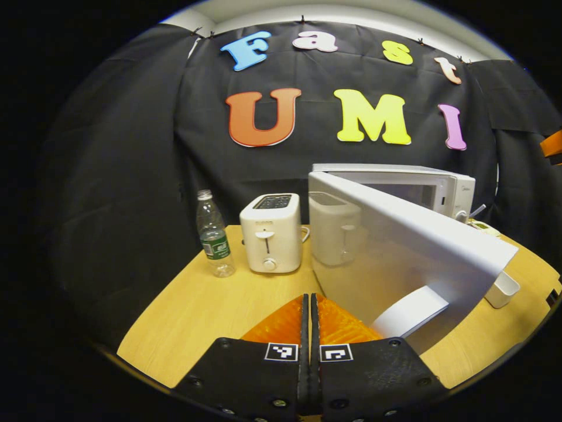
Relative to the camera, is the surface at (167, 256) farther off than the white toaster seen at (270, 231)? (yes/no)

yes

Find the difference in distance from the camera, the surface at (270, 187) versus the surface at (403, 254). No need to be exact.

60cm

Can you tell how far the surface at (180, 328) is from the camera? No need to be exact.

23cm

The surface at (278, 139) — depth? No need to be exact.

67cm

